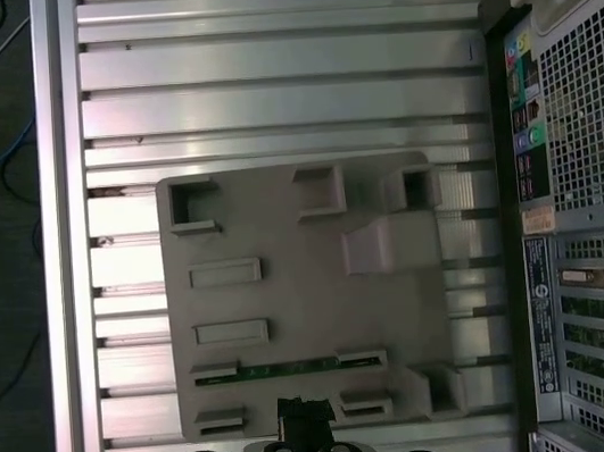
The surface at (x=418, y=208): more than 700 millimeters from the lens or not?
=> no
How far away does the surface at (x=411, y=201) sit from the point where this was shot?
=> ~357 millimeters
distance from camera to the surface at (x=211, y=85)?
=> ~366 millimeters
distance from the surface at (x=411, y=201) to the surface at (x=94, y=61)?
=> ~277 millimeters
